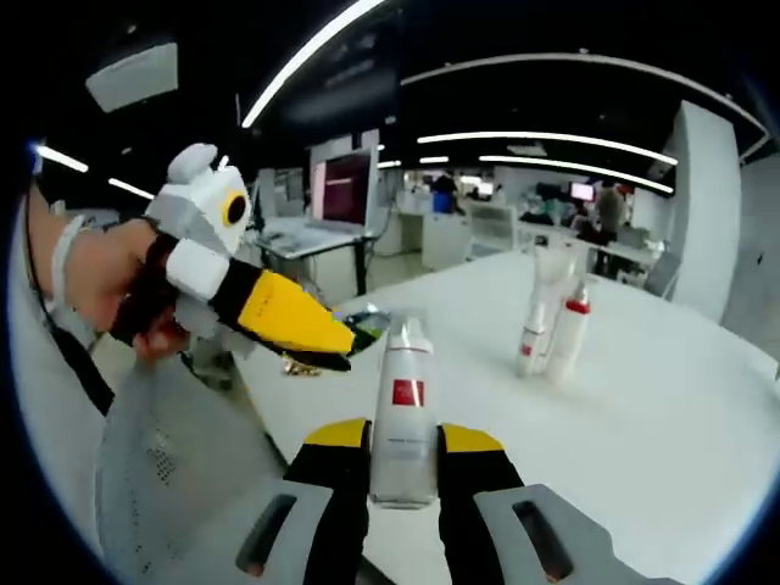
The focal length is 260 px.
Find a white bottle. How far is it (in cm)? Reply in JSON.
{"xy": [405, 414], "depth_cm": 10.2}
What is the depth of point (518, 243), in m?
1.821
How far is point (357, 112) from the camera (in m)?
0.510
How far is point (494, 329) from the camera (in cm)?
48.2
